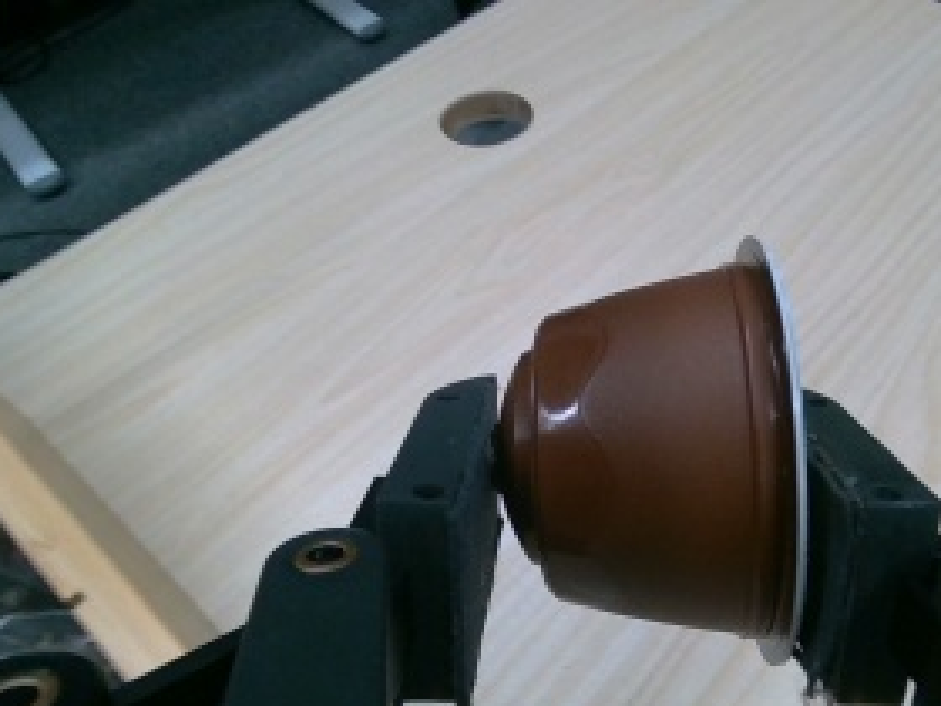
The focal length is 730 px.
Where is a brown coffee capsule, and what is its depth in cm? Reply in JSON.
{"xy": [657, 462], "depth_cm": 8.4}
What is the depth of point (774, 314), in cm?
8.8
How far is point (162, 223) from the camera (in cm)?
35.4
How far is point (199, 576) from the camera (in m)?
0.24
